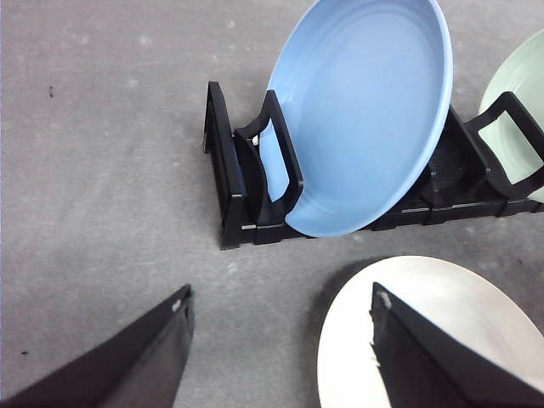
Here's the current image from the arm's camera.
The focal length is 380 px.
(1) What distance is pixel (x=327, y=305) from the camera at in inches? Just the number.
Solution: 12.9
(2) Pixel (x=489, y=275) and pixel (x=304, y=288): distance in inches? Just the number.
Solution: 7.5
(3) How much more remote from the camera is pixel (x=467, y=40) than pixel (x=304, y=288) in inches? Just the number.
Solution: 11.2
